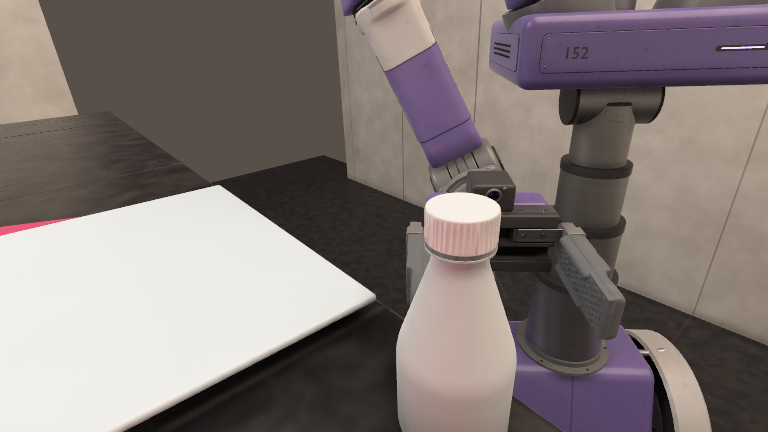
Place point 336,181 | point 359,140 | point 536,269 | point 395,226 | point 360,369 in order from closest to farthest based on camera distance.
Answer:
point 360,369
point 536,269
point 395,226
point 359,140
point 336,181

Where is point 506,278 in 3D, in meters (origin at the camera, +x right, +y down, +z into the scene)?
(0.560, 0.286, 1.834)

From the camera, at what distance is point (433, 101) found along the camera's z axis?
39.2cm

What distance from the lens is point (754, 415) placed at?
1161mm

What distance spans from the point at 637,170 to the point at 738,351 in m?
0.709

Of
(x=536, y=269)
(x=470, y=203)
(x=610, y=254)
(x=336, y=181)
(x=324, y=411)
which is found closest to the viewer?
(x=470, y=203)

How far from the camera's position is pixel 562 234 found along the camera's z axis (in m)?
0.294

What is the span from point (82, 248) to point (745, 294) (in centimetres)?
188.2

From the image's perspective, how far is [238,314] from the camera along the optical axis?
0.900ft

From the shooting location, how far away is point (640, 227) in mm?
1610

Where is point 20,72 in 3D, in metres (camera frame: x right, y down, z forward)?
(-1.399, -0.552, 1.542)

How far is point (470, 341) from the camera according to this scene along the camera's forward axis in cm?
17.3

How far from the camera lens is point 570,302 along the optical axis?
0.803 meters

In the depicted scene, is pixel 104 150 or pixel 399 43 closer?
pixel 399 43

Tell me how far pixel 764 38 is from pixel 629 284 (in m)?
1.416

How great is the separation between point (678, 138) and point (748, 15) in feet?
3.548

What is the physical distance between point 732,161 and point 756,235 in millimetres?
261

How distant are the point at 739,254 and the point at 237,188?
9.475 ft

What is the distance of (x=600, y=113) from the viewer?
0.679 metres

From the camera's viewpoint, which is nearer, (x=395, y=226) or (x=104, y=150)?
(x=104, y=150)

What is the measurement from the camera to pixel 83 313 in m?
0.278

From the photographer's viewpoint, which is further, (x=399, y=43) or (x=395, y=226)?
(x=395, y=226)

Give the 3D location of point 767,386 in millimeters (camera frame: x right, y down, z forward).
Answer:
(1196, 532, 1250)
